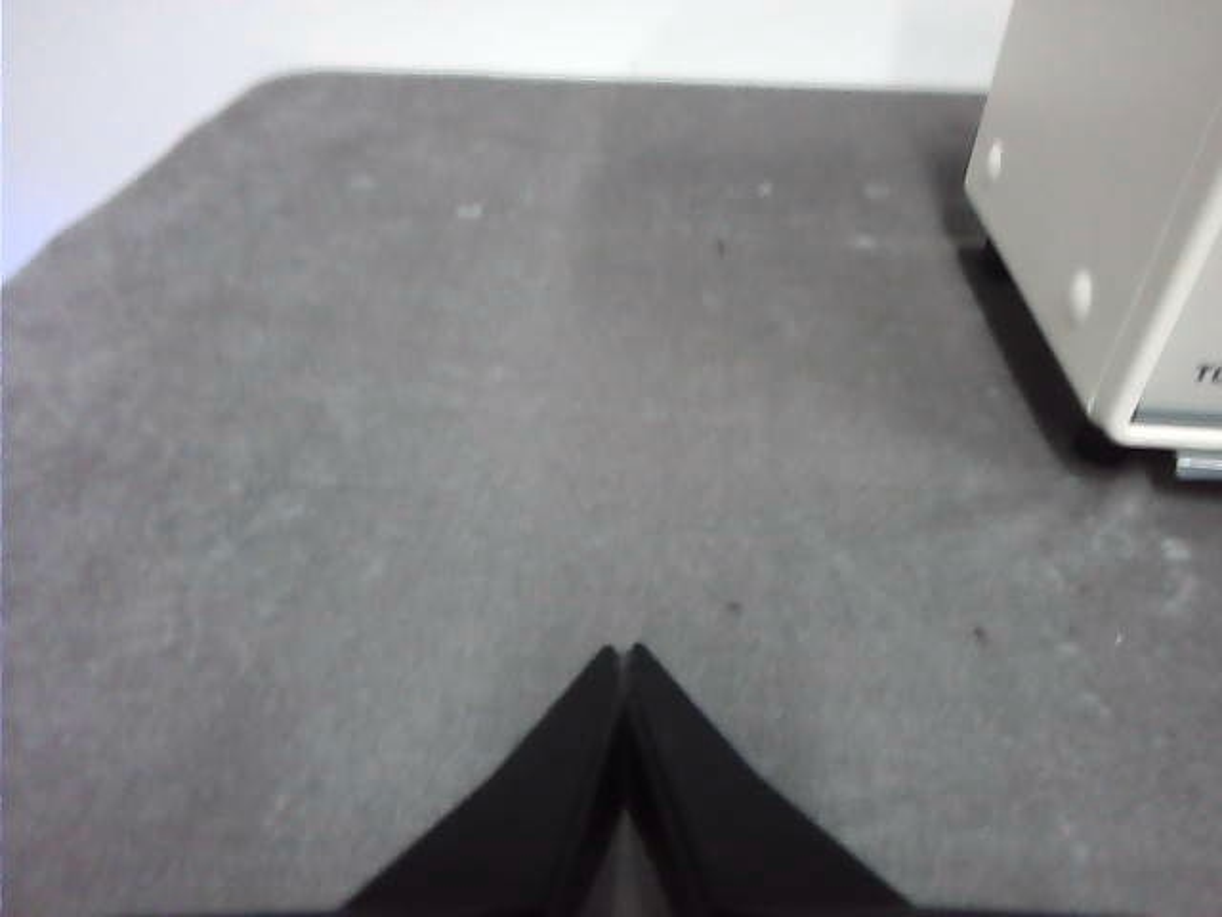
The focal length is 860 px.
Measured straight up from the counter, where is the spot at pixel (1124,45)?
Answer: 5.2 inches.
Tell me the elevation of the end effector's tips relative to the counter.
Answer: 4.2 inches.
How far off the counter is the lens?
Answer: 8.1 inches.
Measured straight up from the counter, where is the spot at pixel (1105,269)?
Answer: 2.8 inches.
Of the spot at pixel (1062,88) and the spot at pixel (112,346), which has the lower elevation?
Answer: The spot at pixel (112,346).
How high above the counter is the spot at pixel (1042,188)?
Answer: 2.8 inches.
